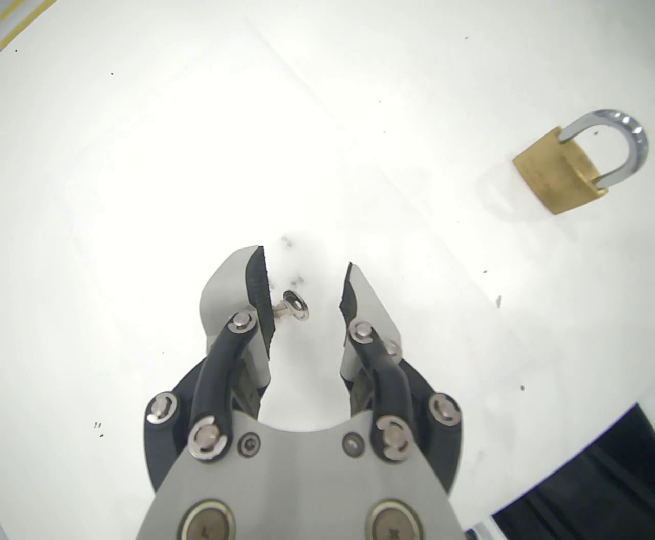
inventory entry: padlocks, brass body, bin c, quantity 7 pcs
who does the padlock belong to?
can't tell from the photo
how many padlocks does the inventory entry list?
the entry lists 7 pcs.
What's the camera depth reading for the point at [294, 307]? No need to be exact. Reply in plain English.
The camera is separated from the point at [294, 307] by 6 inches.
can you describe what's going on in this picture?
a two-jawed gripper reaches in from the bottom over a pale, lightly marked surface, with a small shiny metal piece between its open jaws. a brass-coloured padlock with a silvery shackle lies off to the upper right. there's something black in the bottom right corner and a bit of yellow striping at the top left.
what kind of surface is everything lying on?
a flat white surface with a few dark specks
